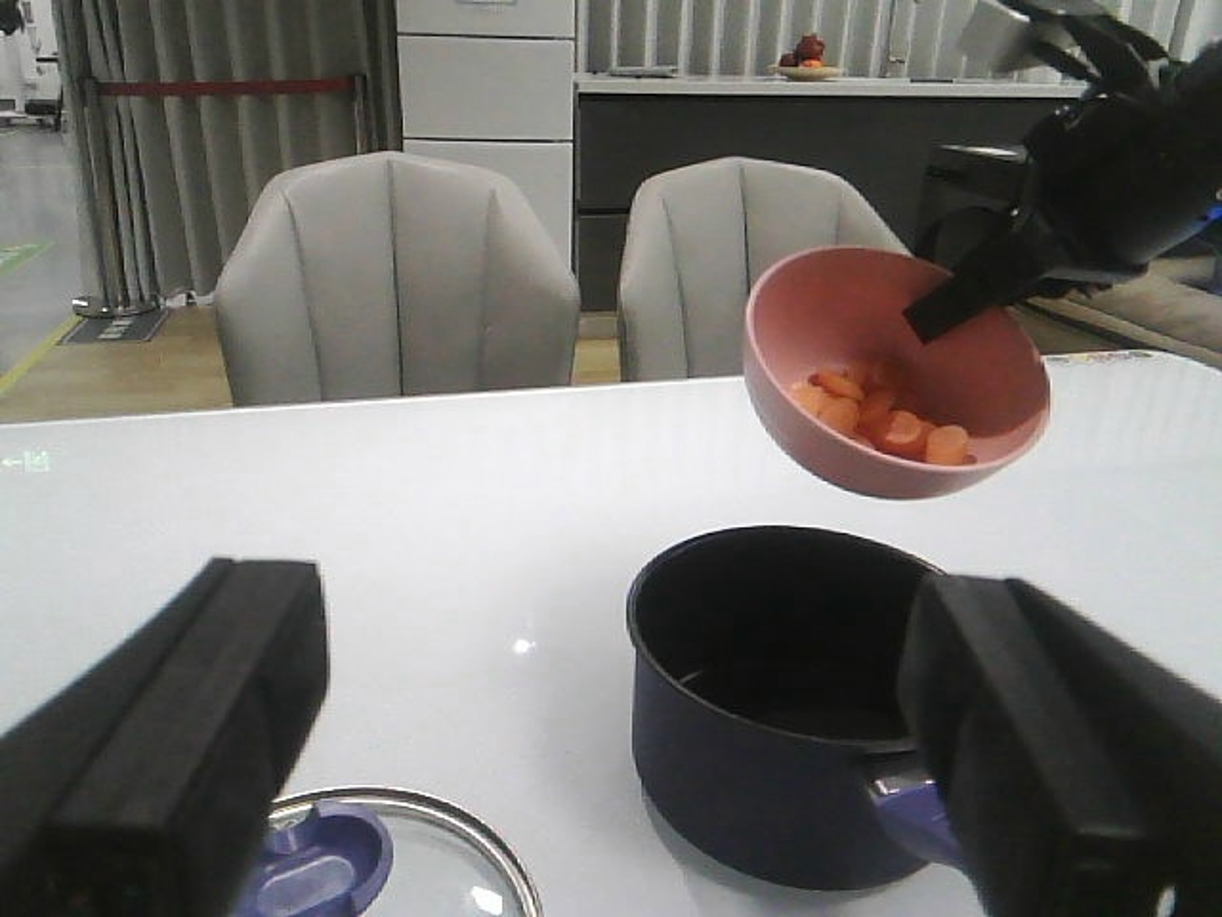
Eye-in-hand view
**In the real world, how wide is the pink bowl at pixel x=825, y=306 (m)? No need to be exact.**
The true width of the pink bowl at pixel x=825, y=306 is 0.13 m.

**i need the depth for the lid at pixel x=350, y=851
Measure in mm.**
Looking through the camera, the lid at pixel x=350, y=851 is about 350 mm away.

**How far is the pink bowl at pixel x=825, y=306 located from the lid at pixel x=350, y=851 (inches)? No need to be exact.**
The real-world distance between the pink bowl at pixel x=825, y=306 and the lid at pixel x=350, y=851 is approximately 12 in.

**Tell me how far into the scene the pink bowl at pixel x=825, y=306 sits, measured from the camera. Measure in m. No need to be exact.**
Measured from the camera, the pink bowl at pixel x=825, y=306 is 0.45 m away.

